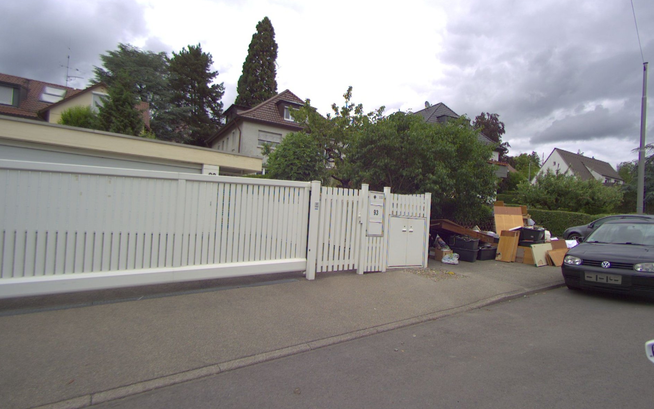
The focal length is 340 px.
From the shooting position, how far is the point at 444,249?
9.05 meters

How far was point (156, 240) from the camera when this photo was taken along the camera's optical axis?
16.1 ft

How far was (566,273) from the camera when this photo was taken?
21.6 ft

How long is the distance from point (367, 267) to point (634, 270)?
4501 mm

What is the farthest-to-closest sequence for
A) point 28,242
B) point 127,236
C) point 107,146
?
point 107,146
point 127,236
point 28,242

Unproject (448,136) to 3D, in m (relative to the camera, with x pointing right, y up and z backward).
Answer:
(3.17, 1.70, -8.94)

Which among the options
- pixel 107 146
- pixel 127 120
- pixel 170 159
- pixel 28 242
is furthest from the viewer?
pixel 127 120

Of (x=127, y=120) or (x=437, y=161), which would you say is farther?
(x=127, y=120)

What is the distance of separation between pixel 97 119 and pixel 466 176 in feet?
53.5

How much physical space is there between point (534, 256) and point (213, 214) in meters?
8.41

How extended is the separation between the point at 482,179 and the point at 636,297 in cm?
475

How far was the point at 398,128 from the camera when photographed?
371 inches

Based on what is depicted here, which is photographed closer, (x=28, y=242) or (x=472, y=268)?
(x=28, y=242)

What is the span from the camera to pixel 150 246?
4886mm

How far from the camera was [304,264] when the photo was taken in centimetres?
614

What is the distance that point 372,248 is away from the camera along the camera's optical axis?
6.96 m

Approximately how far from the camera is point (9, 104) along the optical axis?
2598 cm

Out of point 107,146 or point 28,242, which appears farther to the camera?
point 107,146

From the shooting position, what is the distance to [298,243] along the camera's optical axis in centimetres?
623

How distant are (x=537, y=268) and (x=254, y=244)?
6.89m

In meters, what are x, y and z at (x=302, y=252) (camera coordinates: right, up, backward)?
(-0.45, -0.86, -6.37)

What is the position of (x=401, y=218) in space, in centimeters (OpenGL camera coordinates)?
(162, -30, -749)

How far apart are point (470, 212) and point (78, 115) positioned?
1843 cm
